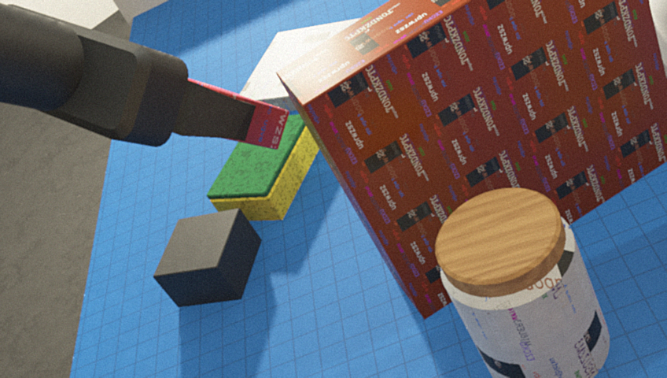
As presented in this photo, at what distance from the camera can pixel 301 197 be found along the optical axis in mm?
783

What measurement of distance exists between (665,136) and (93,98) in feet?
1.31

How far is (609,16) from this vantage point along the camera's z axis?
0.54 metres

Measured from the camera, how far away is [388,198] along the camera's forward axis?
550 millimetres

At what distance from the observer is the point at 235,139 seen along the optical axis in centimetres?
55.1

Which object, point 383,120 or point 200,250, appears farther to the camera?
point 200,250

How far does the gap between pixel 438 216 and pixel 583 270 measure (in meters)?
0.11

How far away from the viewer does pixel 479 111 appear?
0.54 meters

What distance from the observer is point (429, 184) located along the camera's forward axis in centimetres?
55.7

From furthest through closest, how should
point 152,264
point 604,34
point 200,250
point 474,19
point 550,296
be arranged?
point 152,264
point 200,250
point 604,34
point 474,19
point 550,296

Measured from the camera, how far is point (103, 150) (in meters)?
2.79

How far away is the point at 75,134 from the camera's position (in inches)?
116.64

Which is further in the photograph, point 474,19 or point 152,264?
point 152,264

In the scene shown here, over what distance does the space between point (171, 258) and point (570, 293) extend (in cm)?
36.5

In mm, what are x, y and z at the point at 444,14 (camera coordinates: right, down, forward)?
(65, -102, 501)

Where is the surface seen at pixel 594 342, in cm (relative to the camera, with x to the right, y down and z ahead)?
(15.4, 9.1, 50.9)

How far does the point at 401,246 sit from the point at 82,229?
2.07 metres
